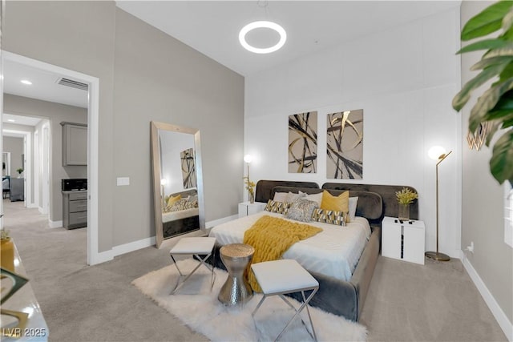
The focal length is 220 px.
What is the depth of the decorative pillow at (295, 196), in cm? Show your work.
Edge pixels: (287, 195), (307, 195)
Actual size ≈ 36.6 cm
Size in pixels = 307 − 287 = 20 px
Depth = focal length × actual size ÷ size in pixels = 220 × 36.6 ÷ 20 = 402.6 cm
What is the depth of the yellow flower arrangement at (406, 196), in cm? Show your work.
Edge pixels: (395, 195), (418, 195)
Actual size ≈ 34.0 cm
Size in pixels = 418 − 395 = 23 px
Depth = focal length × actual size ÷ size in pixels = 220 × 34.0 ÷ 23 = 325.2 cm
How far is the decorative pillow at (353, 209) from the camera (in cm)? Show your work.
Edge pixels: (354, 196), (350, 221)
Actual size ≈ 40.0 cm
Size in pixels = √((354 − 350)² + (221 − 196)²) = 25 px
Depth = focal length × actual size ÷ size in pixels = 220 × 40.0 ÷ 25 = 352.0 cm
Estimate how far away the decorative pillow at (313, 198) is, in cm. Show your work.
Edge pixels: (305, 198), (321, 198)
Actual size ≈ 28.0 cm
Size in pixels = 321 − 305 = 16 px
Depth = focal length × actual size ÷ size in pixels = 220 × 28.0 ÷ 16 = 385.0 cm
